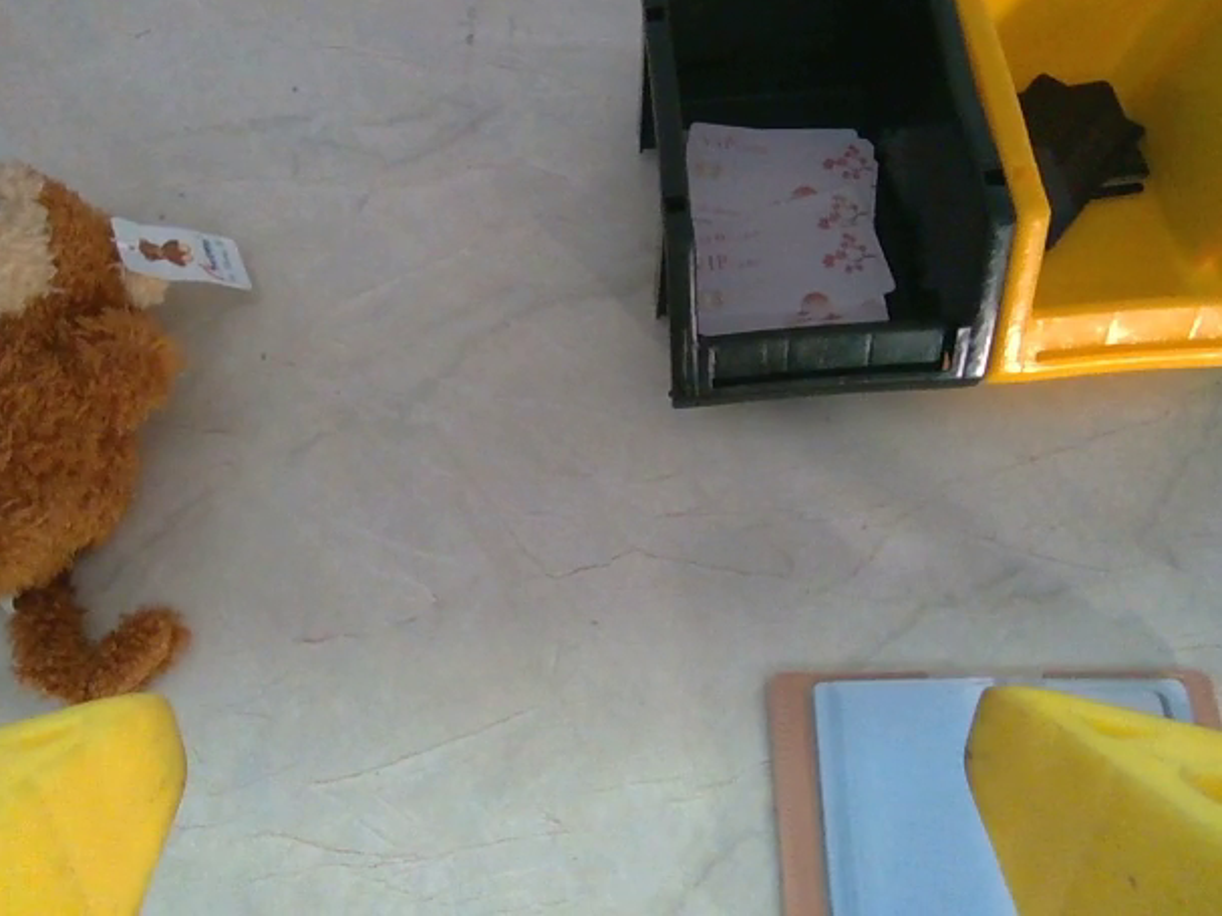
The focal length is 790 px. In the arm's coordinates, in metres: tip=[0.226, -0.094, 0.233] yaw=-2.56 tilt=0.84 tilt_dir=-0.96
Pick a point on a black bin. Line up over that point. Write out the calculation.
Black bin: pixel (812, 39)
Going straight down, the gripper lands at: (589, 748)
Offset right in the image ≈ 0.105 m
Offset up in the image ≈ 0.289 m
Image right, in the arm's axes = (cos(yaw), sin(yaw)) = (cos(-2.56), sin(-2.56)) = (-0.836, -0.549)
Image up, in the arm's axes = (-sin(yaw), cos(yaw)) = (0.549, -0.836)
Move = offset right × image right + offset up × image up = 0.105 × (-0.836, -0.549) + 0.289 × (0.549, -0.836) = (0.071, -0.299) m
Goal = tip + move = (0.226, -0.094) + (0.071, -0.299) = (0.297, -0.393) m
Distance to move = √(0.071² + (-0.299)²) = 0.307 m
Lined up before moving (within 0.02 m)? 0.307 ≥ 0.02, so no
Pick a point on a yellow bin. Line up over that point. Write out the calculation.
Yellow bin: pixel (1138, 25)
Going straight down, the gripper lands at: (589, 748)
Offset right in the image ≈ 0.246 m
Offset up in the image ≈ 0.289 m
Image right, in the arm's axes = (cos(yaw), sin(yaw)) = (cos(-2.56), sin(-2.56)) = (-0.836, -0.549)
Image up, in the arm's axes = (-sin(yaw), cos(yaw)) = (0.549, -0.836)
Move = offset right × image right + offset up × image up = 0.246 × (-0.836, -0.549) + 0.289 × (0.549, -0.836) = (-0.047, -0.377) m
Goal = tip + move = (0.226, -0.094) + (-0.047, -0.377) = (0.179, -0.471) m
Distance to move = √((-0.047)² + (-0.377)²) = 0.380 m
Lined up before moving (within 0.02 m)? 0.380 ≥ 0.02, so no
